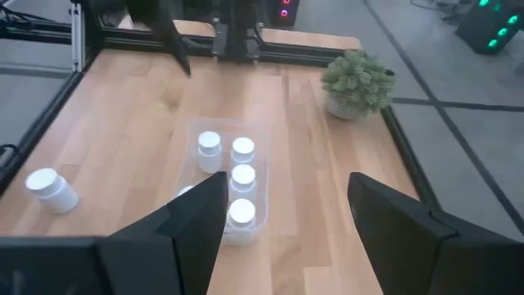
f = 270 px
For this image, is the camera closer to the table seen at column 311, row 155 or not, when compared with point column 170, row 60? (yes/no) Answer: Yes
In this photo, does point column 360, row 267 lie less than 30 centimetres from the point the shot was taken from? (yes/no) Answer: No
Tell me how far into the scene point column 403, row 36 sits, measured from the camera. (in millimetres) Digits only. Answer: 3054
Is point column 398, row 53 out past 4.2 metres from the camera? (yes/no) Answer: No
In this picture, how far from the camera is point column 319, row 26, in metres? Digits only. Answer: 2.979
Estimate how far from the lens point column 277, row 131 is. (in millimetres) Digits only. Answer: 576
